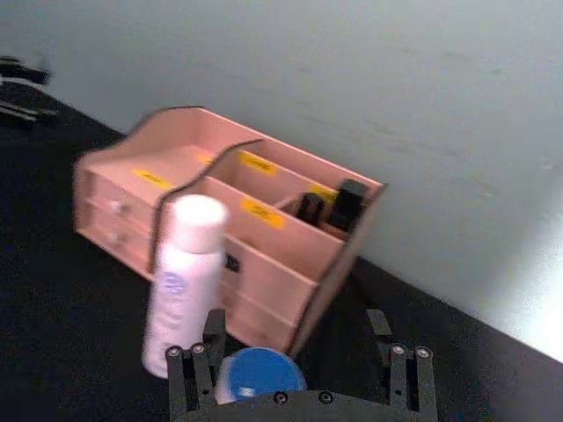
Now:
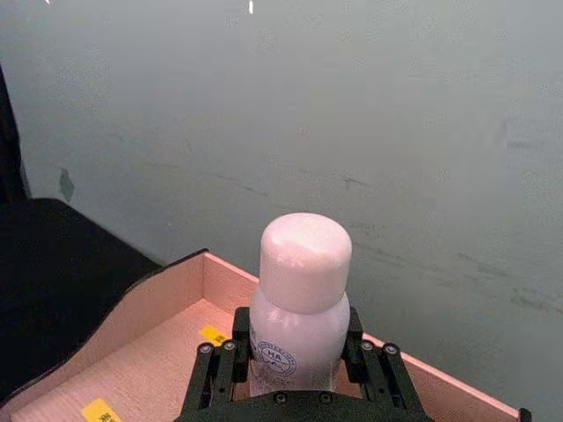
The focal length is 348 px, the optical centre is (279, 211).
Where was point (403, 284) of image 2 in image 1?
[330, 142]
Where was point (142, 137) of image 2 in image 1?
[139, 31]
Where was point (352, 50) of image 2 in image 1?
out of view
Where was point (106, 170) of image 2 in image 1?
[96, 61]
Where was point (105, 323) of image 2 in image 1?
[141, 129]
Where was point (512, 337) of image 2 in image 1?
[387, 169]
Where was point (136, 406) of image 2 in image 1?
[165, 175]
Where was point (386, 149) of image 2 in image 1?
[330, 49]
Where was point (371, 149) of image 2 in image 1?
[321, 48]
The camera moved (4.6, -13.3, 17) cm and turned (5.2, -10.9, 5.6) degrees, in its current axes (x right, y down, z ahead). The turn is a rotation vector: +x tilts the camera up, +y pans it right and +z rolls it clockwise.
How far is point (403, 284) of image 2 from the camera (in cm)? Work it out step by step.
Match in image 1: (330, 142)
Lens distortion: small
Without the rotation = (330, 142) rotated by (-5.2, 10.9, -5.6) degrees = (393, 164)
Parallax in y = 164 - 284 = -120 px
Pixels from centre = 164 - 211 = -47 px
Depth = (focal length · move down - pixels from centre · move ahead) / parallax = (348 · (-13.3) - (-47) · 17) / (-120) = (-4628.4 - (-799)) / (-120) = -3829.4 / (-120) = 31.9 cm
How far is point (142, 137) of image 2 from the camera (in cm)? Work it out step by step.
Match in image 1: (139, 31)
Lens distortion: small
Without the rotation = (139, 31) rotated by (-5.2, 10.9, -5.6) degrees = (201, 88)
Parallax in x = 201 - 142 = 59 px
Pixels from centre = 201 - 279 = -78 px
Depth = (focal length · move right - pixels from centre · move ahead) / parallax = (348 · 4.6 - (-78) · 17) / 59 = (1600.8 - (-1326)) / 59 = 2926.8 / 59 = 49.6 cm
